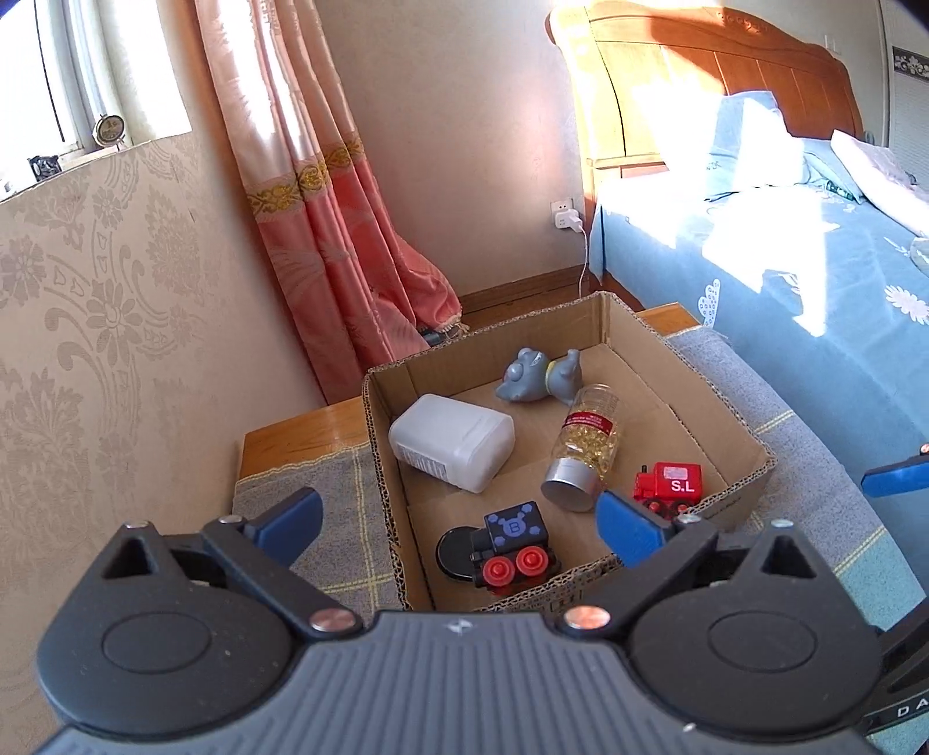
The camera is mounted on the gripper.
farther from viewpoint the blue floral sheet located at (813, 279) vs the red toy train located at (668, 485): the blue floral sheet
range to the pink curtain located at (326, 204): 28 inches
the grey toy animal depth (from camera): 15 inches
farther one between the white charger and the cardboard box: the white charger
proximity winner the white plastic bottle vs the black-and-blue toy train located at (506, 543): the black-and-blue toy train
